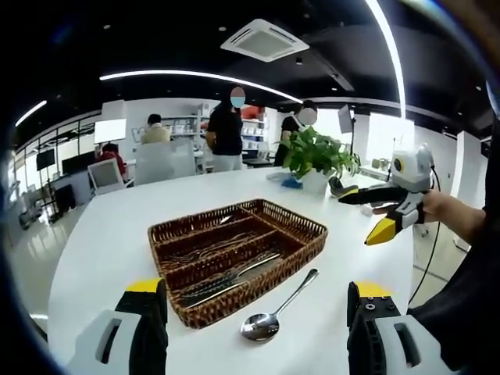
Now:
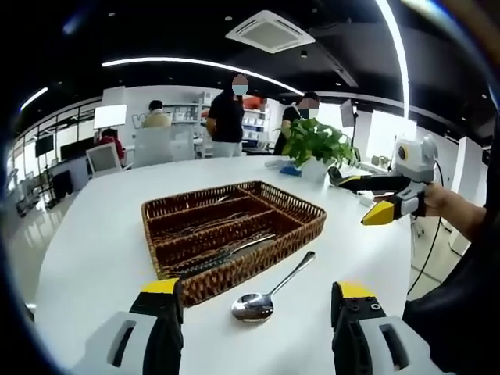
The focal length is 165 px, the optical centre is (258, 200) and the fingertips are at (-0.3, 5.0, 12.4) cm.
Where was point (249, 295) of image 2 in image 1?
[256, 315]
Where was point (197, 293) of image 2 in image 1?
[208, 316]
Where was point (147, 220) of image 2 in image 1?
[154, 246]
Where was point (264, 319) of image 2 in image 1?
[271, 337]
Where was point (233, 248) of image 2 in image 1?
[240, 270]
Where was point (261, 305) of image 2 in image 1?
[268, 325]
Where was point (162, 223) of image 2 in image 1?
[169, 248]
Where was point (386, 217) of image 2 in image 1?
[388, 234]
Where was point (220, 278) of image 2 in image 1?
[229, 301]
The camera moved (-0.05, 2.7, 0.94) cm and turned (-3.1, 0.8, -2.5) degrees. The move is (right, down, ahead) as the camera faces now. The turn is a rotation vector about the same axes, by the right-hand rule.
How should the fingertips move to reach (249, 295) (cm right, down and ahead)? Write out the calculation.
Same point in image 1: (256, 315)
Lens distortion: too large to triangulate
Estimated depth ≈ 18.5 cm
Right of the camera ≈ -1.2 cm
Down from the camera ≈ 12.0 cm
From the fingertips = (right, down, depth) - fingertips = (-1.2, 12.0, 18.5) - (-0.3, 5.0, 12.4) = (-0.9, 7.0, 6.1) cm
Between the fingers? no
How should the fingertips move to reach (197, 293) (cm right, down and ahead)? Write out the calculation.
Same point in image 1: (208, 316)
Lens distortion: too large to triangulate
Estimated depth ≈ 16.7 cm
Right of the camera ≈ -7.5 cm
Down from the camera ≈ 11.2 cm
From the fingertips = (right, down, depth) - fingertips = (-7.5, 11.2, 16.7) - (-0.3, 5.0, 12.4) = (-7.2, 6.2, 4.3) cm
Between the fingers? no
